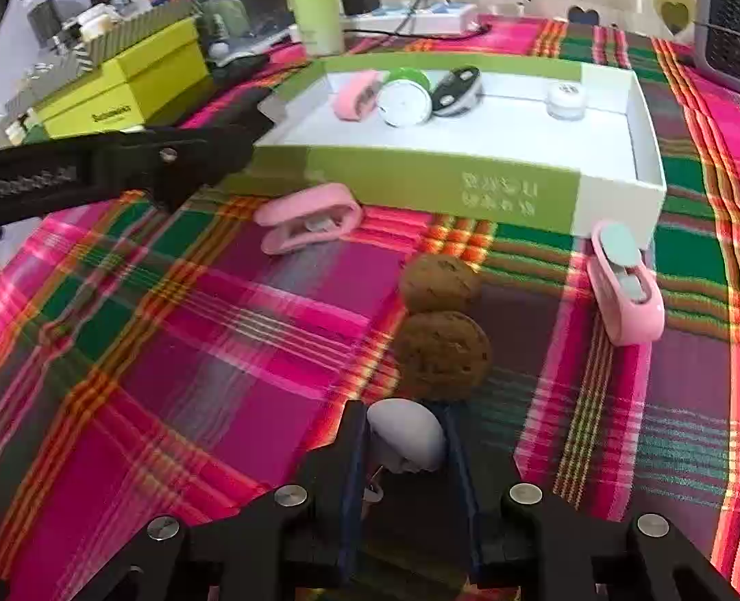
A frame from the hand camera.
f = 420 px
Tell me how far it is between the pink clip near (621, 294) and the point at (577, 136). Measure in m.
0.148 m
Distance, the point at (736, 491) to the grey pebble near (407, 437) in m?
0.113 m
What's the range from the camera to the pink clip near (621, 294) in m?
0.125 m
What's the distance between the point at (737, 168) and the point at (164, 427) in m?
0.350 m
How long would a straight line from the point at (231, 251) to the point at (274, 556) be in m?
0.178 m
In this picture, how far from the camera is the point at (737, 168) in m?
0.185 m
